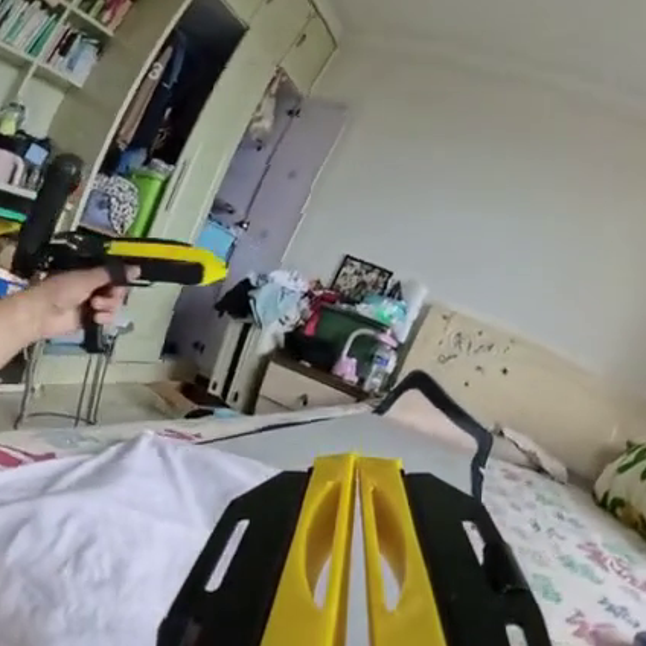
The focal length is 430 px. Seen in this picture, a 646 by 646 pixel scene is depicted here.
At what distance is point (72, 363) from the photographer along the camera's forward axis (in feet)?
7.829

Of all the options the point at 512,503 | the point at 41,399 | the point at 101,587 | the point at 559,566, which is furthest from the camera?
the point at 41,399

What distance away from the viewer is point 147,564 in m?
0.302

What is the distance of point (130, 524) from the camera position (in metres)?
0.340

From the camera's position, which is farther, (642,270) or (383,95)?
(383,95)

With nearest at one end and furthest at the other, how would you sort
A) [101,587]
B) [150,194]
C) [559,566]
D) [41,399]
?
[101,587] < [559,566] < [41,399] < [150,194]

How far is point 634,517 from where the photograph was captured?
1423 mm

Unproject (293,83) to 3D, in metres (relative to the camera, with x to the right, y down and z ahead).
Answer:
(-0.258, -1.946, 3.317)

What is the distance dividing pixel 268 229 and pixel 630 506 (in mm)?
3016

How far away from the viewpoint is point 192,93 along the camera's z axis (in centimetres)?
273.6

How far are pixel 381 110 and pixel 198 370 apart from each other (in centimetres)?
250.0

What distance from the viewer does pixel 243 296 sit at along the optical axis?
2597 millimetres

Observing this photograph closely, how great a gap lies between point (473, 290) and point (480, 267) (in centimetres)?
17.0

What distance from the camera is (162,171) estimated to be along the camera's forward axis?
2.657 metres

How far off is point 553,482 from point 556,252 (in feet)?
5.126

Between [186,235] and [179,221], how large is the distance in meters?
0.107

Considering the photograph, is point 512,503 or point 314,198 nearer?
point 512,503

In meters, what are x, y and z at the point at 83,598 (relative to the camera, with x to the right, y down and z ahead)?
(-0.182, 0.181, 0.239)

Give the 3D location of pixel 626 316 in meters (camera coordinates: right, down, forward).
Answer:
(1.933, -0.174, 2.398)

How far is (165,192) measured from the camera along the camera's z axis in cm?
267.4

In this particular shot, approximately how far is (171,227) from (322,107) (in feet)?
5.412

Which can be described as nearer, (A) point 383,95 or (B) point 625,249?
(B) point 625,249

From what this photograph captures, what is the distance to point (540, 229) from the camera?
2.727 meters
